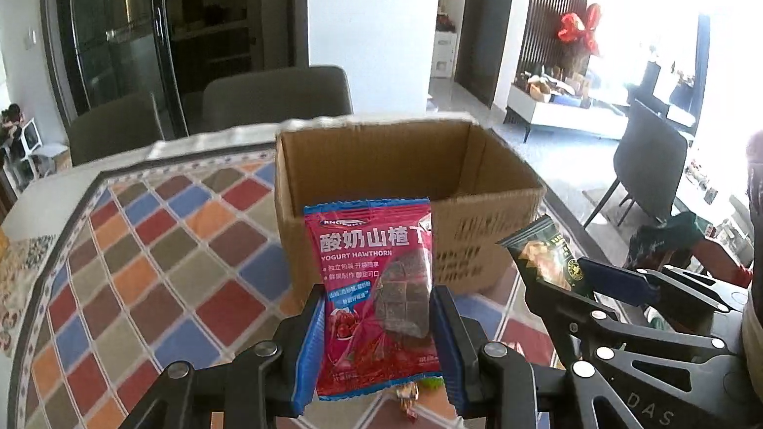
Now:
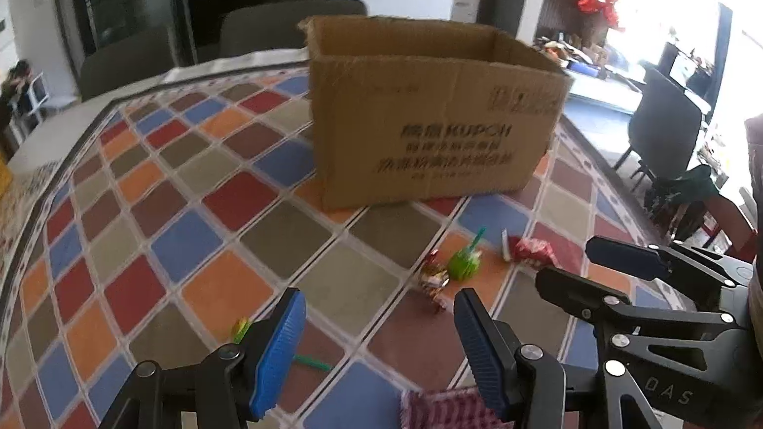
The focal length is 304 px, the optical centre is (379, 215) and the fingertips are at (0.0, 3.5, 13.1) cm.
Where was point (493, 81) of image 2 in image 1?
[460, 215]
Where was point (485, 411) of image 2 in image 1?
out of view
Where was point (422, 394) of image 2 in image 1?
out of view
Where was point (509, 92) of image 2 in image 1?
[476, 220]
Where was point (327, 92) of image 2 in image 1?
[296, 242]
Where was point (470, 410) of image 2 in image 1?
out of view
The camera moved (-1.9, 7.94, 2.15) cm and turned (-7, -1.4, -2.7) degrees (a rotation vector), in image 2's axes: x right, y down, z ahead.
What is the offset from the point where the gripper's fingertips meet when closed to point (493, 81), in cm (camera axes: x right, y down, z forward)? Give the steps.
Same point in image 1: (460, 215)
Lens distortion: too large to triangulate
Estimated depth: about 20.5 cm
Right of the camera: about 8.8 cm
Down from the camera: about -10.4 cm
Offset = (right, down, depth) - fingertips = (8.8, -10.4, 20.5) - (0.0, 3.5, 13.1) = (8.8, -13.9, 7.4) cm
Would closing now pinch that exact spot? no
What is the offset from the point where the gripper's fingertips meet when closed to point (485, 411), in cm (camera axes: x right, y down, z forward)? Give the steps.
Same point in image 1: out of view, so can't triangulate
Estimated depth: about 17.0 cm
Right of the camera: about 7.4 cm
Down from the camera: about 13.7 cm
Offset = (right, down, depth) - fingertips = (7.4, 13.7, 17.0) - (0.0, 3.5, 13.1) = (7.4, 10.2, 3.9) cm
Would closing now pinch that exact spot? no
